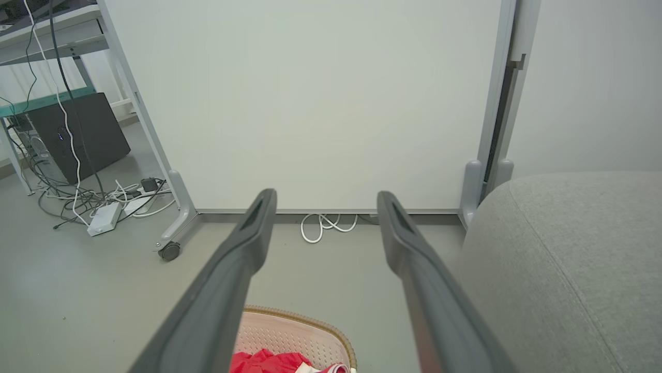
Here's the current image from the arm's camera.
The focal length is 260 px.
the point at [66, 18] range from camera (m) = 0.731
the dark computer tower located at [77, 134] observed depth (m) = 1.433
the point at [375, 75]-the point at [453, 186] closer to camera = point at [375, 75]
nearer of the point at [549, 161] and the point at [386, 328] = point at [386, 328]
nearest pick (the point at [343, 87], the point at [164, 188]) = point at [343, 87]
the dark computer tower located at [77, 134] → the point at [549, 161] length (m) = 2.232
